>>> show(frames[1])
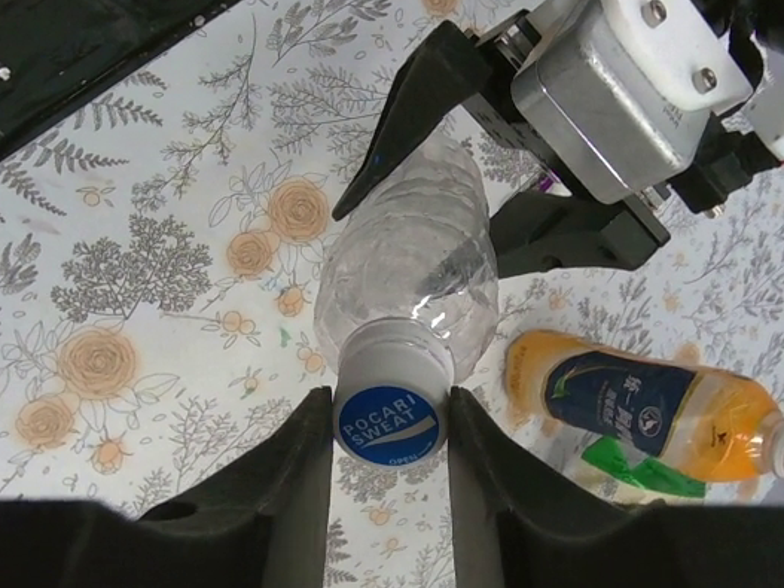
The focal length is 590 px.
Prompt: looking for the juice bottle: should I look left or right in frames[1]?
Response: Right

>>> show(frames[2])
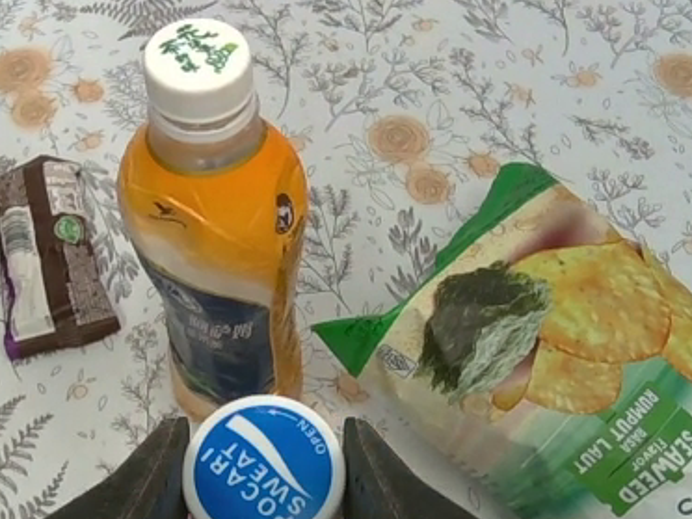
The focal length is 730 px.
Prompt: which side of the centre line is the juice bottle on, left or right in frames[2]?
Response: Left

